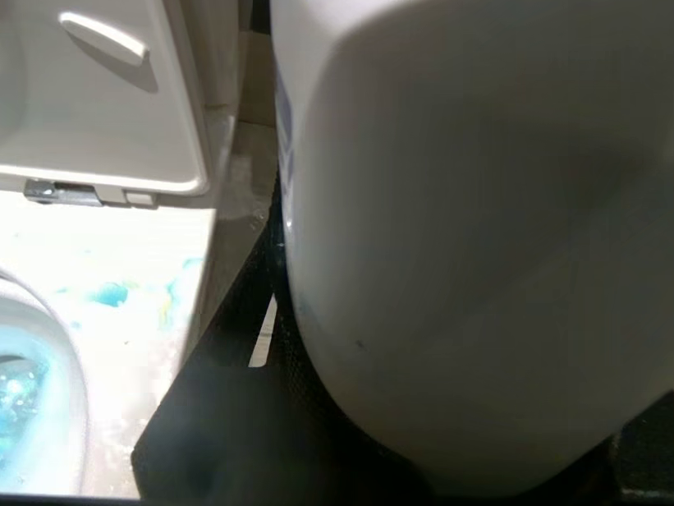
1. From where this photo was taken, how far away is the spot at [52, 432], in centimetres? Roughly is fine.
From where the picture was taken, the spot at [52, 432] is about 54 centimetres away.
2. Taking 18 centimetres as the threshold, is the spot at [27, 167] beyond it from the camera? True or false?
true
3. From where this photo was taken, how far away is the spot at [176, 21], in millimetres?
In this image, the depth of the spot at [176, 21] is roughly 284 millimetres.
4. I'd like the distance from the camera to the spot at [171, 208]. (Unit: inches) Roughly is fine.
From the lens, the spot at [171, 208] is about 18 inches away.
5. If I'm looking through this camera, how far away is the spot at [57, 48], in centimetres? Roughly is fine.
Relative to the camera, the spot at [57, 48] sits at a depth of 29 centimetres.
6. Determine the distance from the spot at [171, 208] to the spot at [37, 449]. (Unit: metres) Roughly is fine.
Measured point to point, the spot at [171, 208] and the spot at [37, 449] are 0.30 metres apart.
